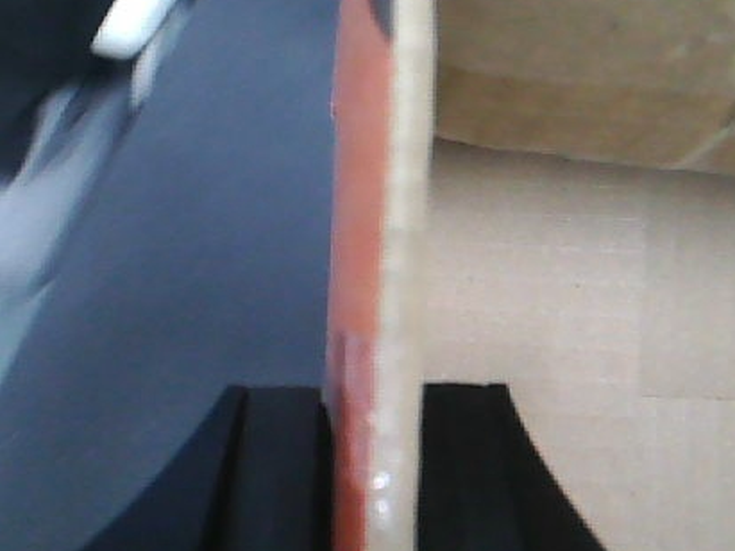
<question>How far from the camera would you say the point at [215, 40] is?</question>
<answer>approximately 70.7cm</answer>
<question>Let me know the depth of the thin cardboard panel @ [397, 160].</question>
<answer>approximately 9.5cm</answer>
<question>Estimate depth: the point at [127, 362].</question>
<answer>approximately 55.3cm</answer>
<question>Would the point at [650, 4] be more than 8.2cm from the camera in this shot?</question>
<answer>yes</answer>
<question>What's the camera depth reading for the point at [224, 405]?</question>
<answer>approximately 10.9cm</answer>
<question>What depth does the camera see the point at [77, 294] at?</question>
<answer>approximately 57.2cm</answer>
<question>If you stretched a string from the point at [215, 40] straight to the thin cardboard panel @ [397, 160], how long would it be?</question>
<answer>approximately 65.0cm</answer>
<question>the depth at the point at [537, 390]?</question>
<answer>approximately 25.6cm</answer>
